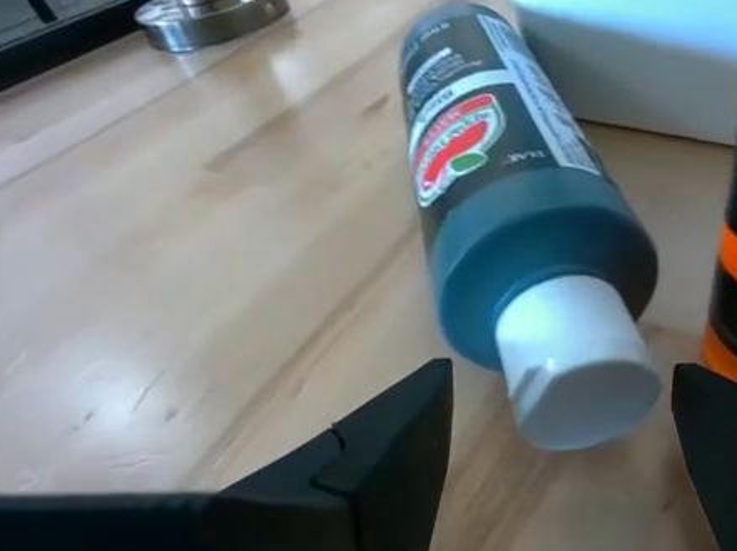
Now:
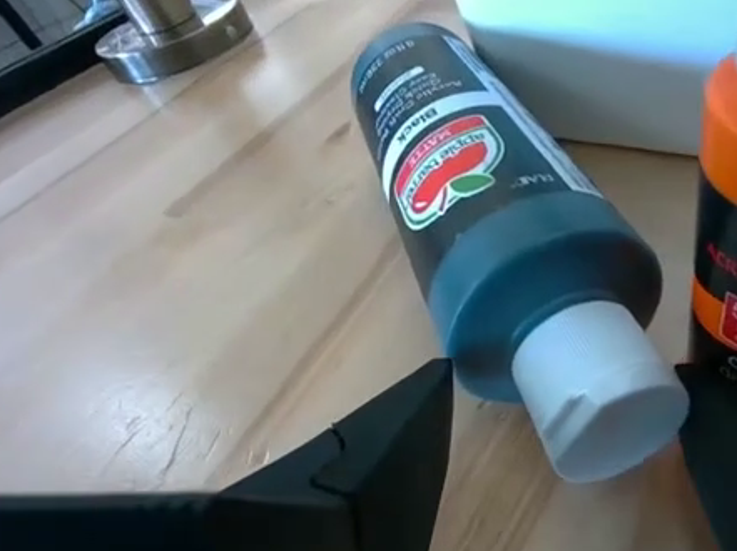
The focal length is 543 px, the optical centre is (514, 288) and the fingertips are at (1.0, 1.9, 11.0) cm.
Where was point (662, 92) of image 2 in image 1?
[686, 84]
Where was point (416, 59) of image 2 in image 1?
[448, 40]
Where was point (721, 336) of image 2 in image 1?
out of view
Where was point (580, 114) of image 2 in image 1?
[611, 97]
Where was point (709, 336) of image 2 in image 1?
out of view
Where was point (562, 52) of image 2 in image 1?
[600, 37]
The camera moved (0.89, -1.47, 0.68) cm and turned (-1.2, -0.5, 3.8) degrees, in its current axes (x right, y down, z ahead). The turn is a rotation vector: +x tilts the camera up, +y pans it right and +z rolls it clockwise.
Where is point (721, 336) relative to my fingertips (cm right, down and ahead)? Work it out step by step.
Match in image 1: out of view, so can't triangulate
Depth ≈ 9.4 cm
Right of the camera = (x − centre x) × depth ÷ focal length = (721 − 514) × 9.4 ÷ 543 = 3.6 cm
Down from the camera = (y − centre y) × depth ÷ focal length = (336 − 288) × 9.4 ÷ 543 = 0.8 cm
Offset = (right, down, depth) − fingertips = (3.6, 0.8, 9.4) − (1.0, 1.9, 11.0) = (2.6, -1.1, -1.6) cm
Is that point where the fingertips would close? maybe
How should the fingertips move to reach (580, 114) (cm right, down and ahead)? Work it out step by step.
Match in image 1: (611, 97)
Lens distortion: small
Corrected for the turn = (611, 97) rotated by (1.2, 0.5, -3.8) degrees = (603, 78)
Parallax in y = 78 − 114 = -36 px
Pixels from centre = 78 − 288 = -210 px
Depth = (focal length × move down − pixels from centre × move ahead) ÷ parallax = (543 × (-1.47) − (-210) × 0.68) ÷ (-36) = (-798.21 − (-142.8)) ÷ (-36) = -655.41 ÷ (-36) = 18.2 cm
Right of the camera = (x − centre x) × depth ÷ focal length = (580 − 514) × 18.2 ÷ 543 = 2.2 cm
Down from the camera = (y − centre y) × depth ÷ focal length = (114 − 288) × 18.2 ÷ 543 = -5.8 cm
Offset = (right, down, depth) − fingertips = (2.2, -5.8, 18.2) − (1.0, 1.9, 11.0) = (1.2, -7.7, 7.2) cm
Is that point where the fingertips would close? no
